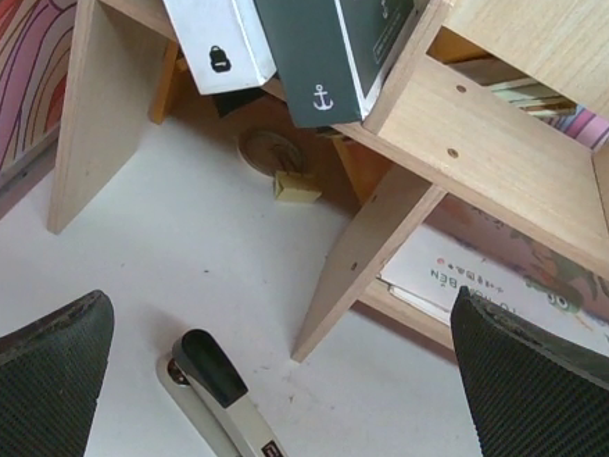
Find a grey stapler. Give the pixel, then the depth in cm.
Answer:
(230, 427), 40.0 cm

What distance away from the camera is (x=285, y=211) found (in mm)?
630

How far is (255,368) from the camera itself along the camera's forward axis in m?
0.485

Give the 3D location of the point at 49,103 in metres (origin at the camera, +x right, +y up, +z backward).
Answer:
(-0.281, 0.137, -0.590)

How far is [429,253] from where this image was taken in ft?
1.528

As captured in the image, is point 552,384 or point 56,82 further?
point 56,82

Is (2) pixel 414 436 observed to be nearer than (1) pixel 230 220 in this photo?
Yes

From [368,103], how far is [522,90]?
0.754 ft

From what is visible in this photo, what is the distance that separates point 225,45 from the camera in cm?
26.7

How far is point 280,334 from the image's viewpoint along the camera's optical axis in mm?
521

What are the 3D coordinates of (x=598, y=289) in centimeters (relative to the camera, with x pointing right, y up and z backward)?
(28.3, -5.9, -53.0)

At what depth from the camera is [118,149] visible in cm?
52.9

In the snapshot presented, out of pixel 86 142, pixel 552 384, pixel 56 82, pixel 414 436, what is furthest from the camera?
pixel 56 82

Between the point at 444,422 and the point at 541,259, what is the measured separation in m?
0.184

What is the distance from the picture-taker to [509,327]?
0.375 feet

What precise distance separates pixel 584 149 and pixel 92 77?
39.1cm

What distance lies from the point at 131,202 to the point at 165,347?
0.541 feet

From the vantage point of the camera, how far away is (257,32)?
10.58 inches
